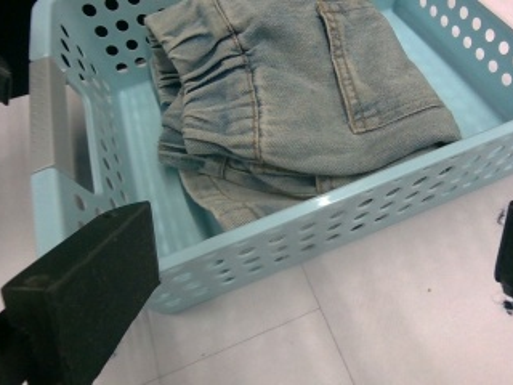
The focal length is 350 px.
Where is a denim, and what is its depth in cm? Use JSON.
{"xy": [302, 105], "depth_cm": 19.8}
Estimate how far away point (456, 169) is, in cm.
17.5
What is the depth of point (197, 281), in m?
0.164
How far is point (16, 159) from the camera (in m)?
0.254
